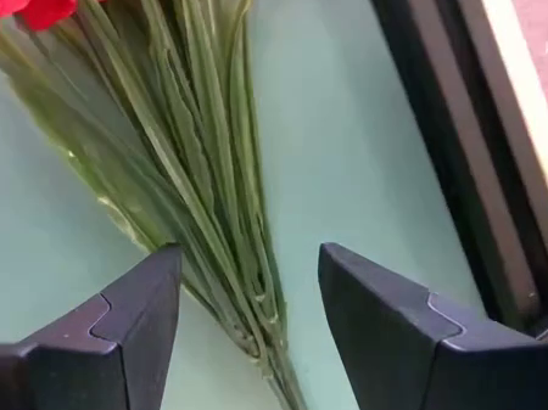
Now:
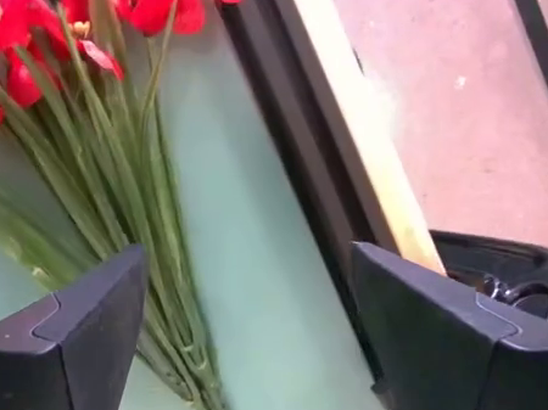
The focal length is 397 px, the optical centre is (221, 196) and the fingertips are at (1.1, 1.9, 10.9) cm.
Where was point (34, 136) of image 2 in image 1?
[111, 40]
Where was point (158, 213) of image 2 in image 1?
[240, 144]
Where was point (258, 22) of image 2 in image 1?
out of view
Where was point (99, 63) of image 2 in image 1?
out of view
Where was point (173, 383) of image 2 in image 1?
[240, 337]
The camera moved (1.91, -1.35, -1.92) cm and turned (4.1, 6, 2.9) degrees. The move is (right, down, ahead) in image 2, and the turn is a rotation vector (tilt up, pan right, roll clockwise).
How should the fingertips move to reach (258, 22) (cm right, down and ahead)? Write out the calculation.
Same point in image 1: out of view, so can't triangulate
Depth ≈ 13.6 cm
Right of the camera = (x − centre x) × depth ÷ focal length = (258 − 221) × 13.6 ÷ 397 = 1.3 cm
Down from the camera = (y − centre y) × depth ÷ focal length = (22 − 196) × 13.6 ÷ 397 = -6.0 cm
Offset = (right, down, depth) − fingertips = (1.3, -6.0, 13.6) − (1.1, 1.9, 10.9) = (0.2, -7.9, 2.7) cm
Between the fingers? no
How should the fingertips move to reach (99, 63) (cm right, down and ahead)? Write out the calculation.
Same point in image 1: out of view, so can't triangulate
Depth ≈ 11.0 cm
Right of the camera = (x − centre x) × depth ÷ focal length = (99 − 221) × 11.0 ÷ 397 = -3.4 cm
Down from the camera = (y − centre y) × depth ÷ focal length = (63 − 196) × 11.0 ÷ 397 = -3.7 cm
Offset = (right, down, depth) − fingertips = (-3.4, -3.7, 11.0) − (1.1, 1.9, 10.9) = (-4.5, -5.6, 0.1) cm
Between the fingers? no
